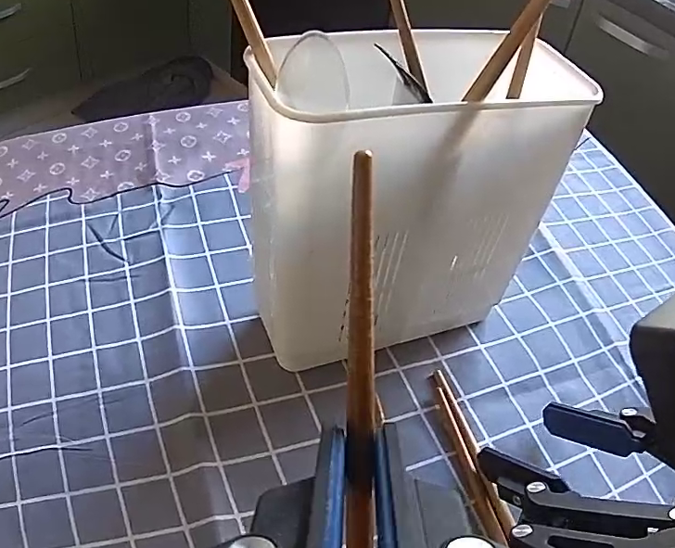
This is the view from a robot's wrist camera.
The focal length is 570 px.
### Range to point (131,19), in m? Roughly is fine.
1.61 m

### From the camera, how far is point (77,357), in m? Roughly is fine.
0.28 m

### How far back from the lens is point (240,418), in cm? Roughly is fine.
27 cm

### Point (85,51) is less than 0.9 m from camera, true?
no

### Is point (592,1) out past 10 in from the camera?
yes

